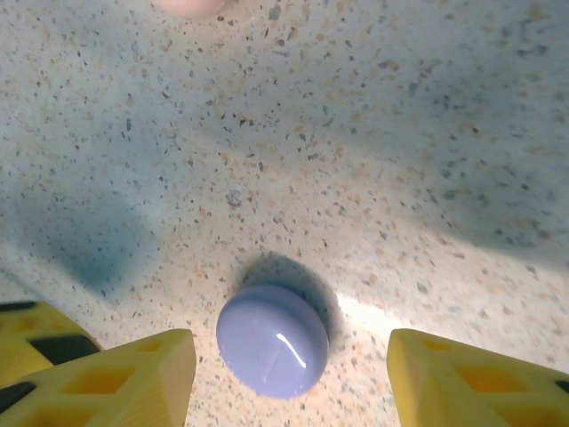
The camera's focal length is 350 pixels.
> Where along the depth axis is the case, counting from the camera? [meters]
0.136 m
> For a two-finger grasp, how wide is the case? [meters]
0.047 m
